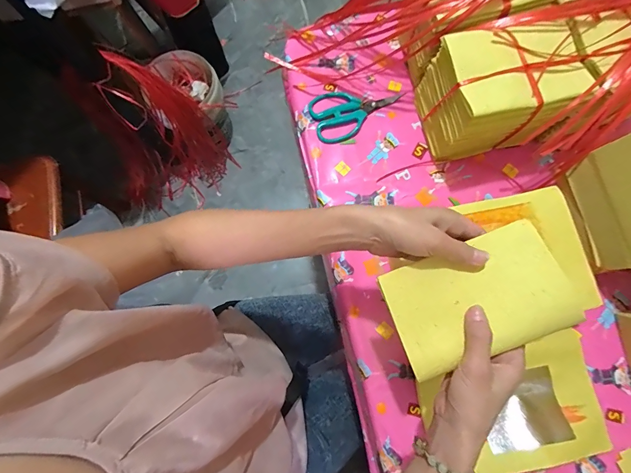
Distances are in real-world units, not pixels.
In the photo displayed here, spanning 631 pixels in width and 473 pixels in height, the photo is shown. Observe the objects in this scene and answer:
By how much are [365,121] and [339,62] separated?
119 millimetres

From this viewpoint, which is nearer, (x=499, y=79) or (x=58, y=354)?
(x=58, y=354)

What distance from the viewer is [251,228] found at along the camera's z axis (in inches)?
13.84

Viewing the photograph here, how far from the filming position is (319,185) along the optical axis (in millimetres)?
510

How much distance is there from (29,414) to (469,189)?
21.15 inches

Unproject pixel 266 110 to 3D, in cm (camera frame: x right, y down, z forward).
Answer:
(-20.0, -51.0, 136.5)

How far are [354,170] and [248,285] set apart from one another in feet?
2.777

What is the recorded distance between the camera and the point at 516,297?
318 millimetres

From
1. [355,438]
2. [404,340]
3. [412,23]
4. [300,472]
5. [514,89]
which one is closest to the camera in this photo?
[404,340]

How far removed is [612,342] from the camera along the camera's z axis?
1.515 feet

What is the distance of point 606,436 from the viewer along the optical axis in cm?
41.6

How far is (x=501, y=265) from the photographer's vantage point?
1.071 feet

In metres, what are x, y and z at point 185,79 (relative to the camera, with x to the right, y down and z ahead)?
(-0.452, -0.546, 1.173)

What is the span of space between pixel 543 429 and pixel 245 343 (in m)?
0.406

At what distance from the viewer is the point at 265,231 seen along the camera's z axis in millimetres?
351

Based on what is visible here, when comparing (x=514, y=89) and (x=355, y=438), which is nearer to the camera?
(x=514, y=89)

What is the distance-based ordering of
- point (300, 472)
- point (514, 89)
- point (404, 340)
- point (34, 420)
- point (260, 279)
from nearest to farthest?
point (34, 420) < point (404, 340) < point (514, 89) < point (300, 472) < point (260, 279)

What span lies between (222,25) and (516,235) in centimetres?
156.0

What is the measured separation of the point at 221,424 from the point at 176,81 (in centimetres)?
120.0

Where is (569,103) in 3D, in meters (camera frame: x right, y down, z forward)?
(0.309, -0.161, 0.409)

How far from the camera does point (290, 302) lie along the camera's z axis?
65.8 cm

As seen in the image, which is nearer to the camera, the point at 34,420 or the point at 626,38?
the point at 34,420

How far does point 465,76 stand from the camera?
1.342 feet
